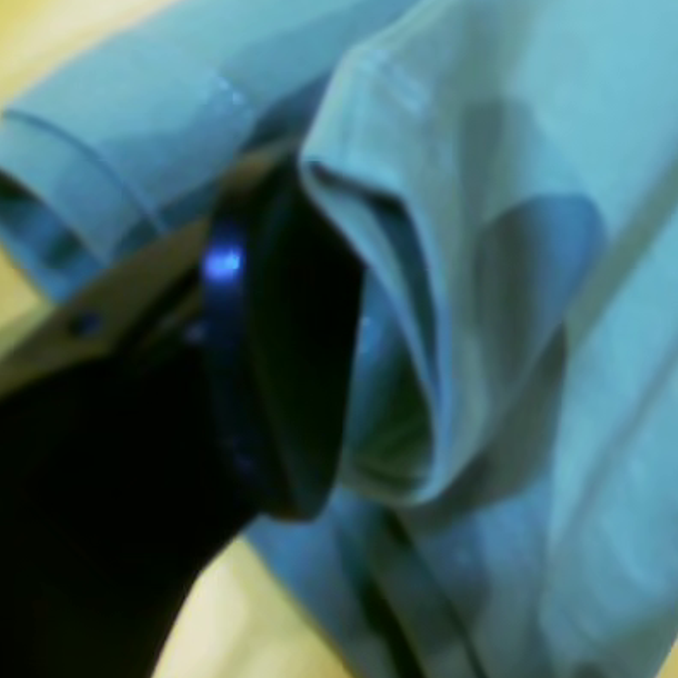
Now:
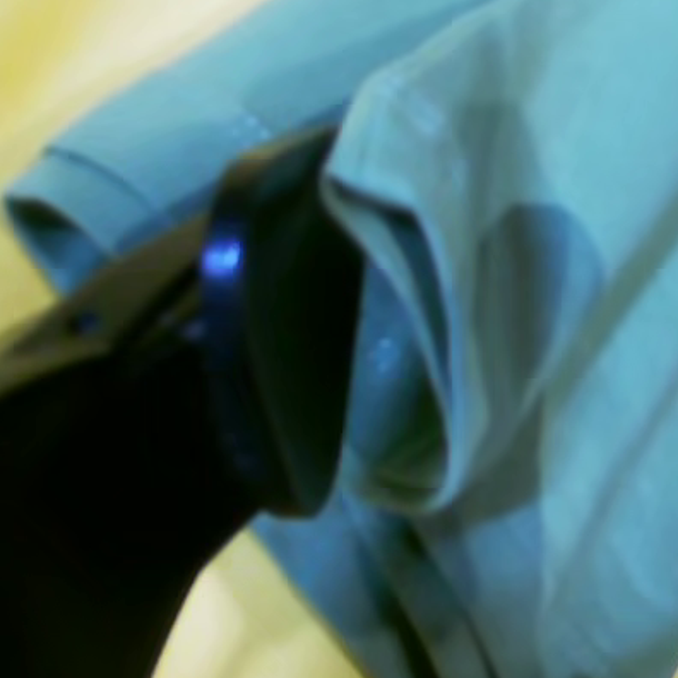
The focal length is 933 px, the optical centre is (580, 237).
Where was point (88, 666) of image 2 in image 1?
on the gripper
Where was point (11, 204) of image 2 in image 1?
out of view
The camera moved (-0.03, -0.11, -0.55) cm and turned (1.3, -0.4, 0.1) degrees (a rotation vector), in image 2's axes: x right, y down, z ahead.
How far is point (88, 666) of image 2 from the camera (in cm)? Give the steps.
Match in image 1: it moves with the camera, so can't triangulate
Estimated depth ≈ 7.5 cm
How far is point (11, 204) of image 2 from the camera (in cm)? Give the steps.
Match in image 1: out of view, so can't triangulate
Estimated depth ≈ 12.3 cm
